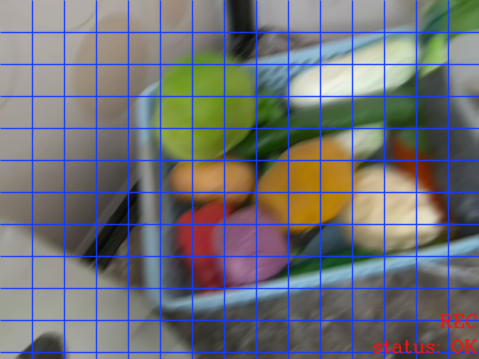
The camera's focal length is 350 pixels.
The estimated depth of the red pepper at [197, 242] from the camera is 0.299 m.
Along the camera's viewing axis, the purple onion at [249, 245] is 0.244 m out.
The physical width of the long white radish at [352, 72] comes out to 0.042 m.
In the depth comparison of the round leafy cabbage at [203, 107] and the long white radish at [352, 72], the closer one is the round leafy cabbage.
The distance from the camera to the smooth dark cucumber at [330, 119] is 0.327 m.
